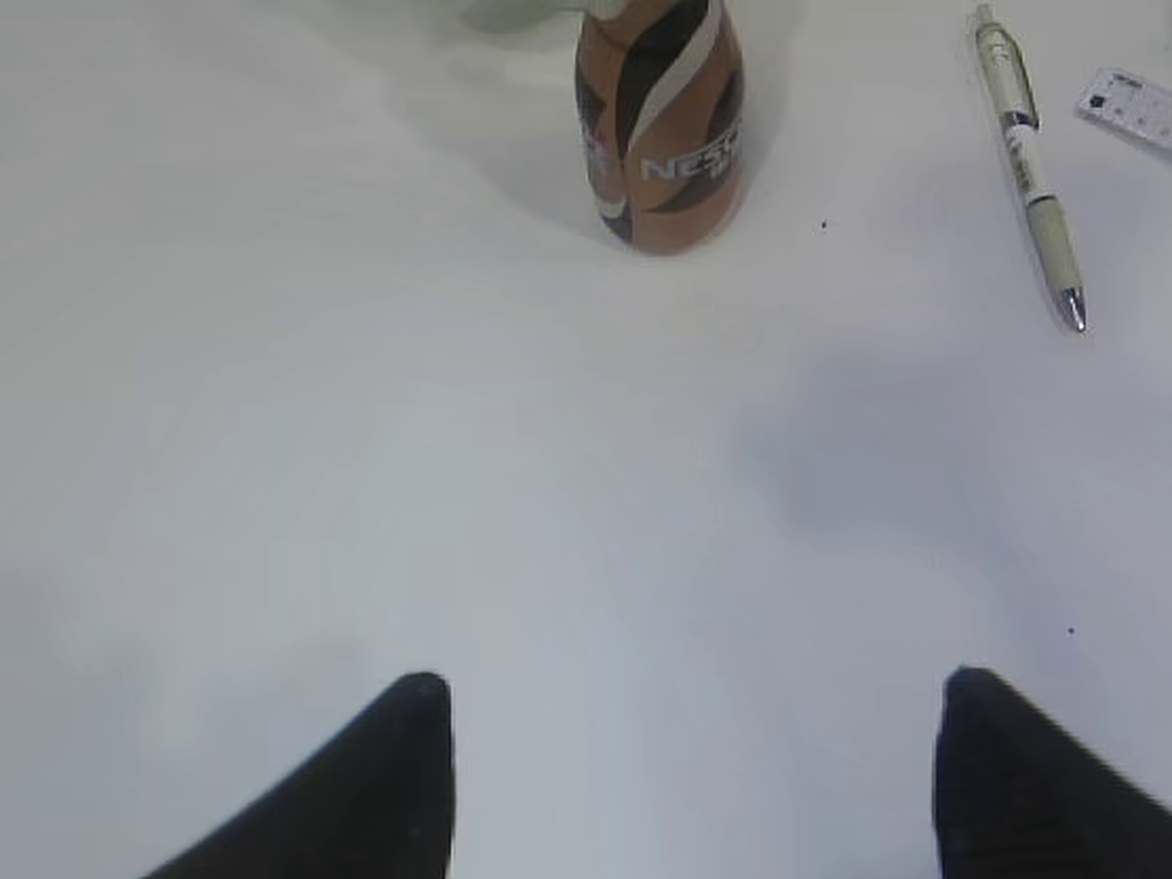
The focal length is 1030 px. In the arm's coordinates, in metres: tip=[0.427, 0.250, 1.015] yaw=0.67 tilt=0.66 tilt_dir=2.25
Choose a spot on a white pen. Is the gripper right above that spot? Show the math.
White pen: at (1000, 53)
Where the gripper would land: (690, 769)
Offset right in the image: about 0.127 m
Offset up in the image: about 0.282 m
Image right, in the arm's axes = (cos(yaw), sin(yaw)) = (cos(0.67), sin(0.67)) = (0.784, 0.621)
Image up, in the arm's axes = (-sin(yaw), cos(yaw)) = (-0.621, 0.784)
Move = offset right * image right + offset up * image up = 0.127 * (0.784, 0.621) + 0.282 * (-0.621, 0.784) = (-0.076, 0.300) m
New position = tip + move = (0.427, 0.250) + (-0.076, 0.300) = (0.351, 0.550) m
Length of the move = sqrt((-0.076)^2 + 0.300^2) = 0.309 m
Lined up (within 0.02 m)? 0.309 >= 0.02, so no
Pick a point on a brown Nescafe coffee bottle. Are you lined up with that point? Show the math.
Brown Nescafe coffee bottle: at (658, 62)
Where the gripper would land: (690, 769)
Offset right in the image: about -0.010 m
Offset up in the image: about 0.197 m
Image right, in the arm's axes = (cos(yaw), sin(yaw)) = (cos(0.67), sin(0.67)) = (0.784, 0.621)
Image up, in the arm's axes = (-sin(yaw), cos(yaw)) = (-0.621, 0.784)
Move = offset right * image right + offset up * image up = -0.010 * (0.784, 0.621) + 0.197 * (-0.621, 0.784) = (-0.130, 0.148) m
New position = tip + move = (0.427, 0.250) + (-0.130, 0.148) = (0.297, 0.398) m
Length of the move = sqrt((-0.130)^2 + 0.148^2) = 0.197 m
Lined up (within 0.02 m)? 0.197 >= 0.02, so no
